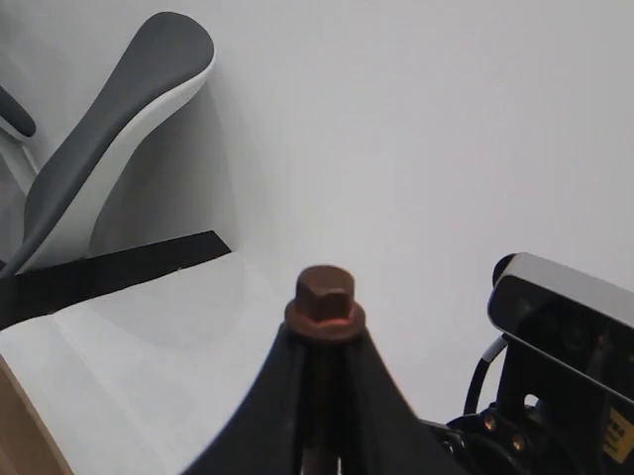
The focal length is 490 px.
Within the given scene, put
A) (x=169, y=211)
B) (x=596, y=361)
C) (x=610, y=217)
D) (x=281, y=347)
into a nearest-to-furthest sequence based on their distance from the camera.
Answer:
(x=281, y=347)
(x=596, y=361)
(x=610, y=217)
(x=169, y=211)

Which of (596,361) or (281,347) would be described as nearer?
(281,347)

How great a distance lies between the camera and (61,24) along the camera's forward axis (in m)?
0.710

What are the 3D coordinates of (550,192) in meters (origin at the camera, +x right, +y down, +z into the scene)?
(0.213, -0.022, 0.452)

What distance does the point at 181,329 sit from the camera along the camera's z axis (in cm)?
52.8

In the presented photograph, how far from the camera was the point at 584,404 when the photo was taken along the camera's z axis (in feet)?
0.606

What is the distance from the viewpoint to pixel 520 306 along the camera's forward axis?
0.187 metres

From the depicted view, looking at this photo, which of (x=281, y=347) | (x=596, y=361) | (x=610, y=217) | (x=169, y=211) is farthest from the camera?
(x=169, y=211)

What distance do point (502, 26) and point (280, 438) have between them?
1.506 feet

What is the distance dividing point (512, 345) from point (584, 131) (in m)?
0.308

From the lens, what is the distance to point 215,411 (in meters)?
0.474

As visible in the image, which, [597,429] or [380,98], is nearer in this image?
[597,429]

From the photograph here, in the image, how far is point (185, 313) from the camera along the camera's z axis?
1.801ft

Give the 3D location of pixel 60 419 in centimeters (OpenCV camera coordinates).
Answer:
(-20.3, 16.1, 39.1)

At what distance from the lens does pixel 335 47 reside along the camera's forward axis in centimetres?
52.4

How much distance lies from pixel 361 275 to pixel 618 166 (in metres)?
0.272

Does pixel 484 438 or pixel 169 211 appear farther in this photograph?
pixel 169 211

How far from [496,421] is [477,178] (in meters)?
0.327

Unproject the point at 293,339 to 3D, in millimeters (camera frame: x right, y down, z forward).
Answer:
(-5, 26, 105)

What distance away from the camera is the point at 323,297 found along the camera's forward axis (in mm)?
95

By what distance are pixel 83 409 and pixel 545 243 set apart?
0.432 metres

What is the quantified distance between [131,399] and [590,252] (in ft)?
1.415

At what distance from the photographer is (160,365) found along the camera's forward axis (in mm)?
479
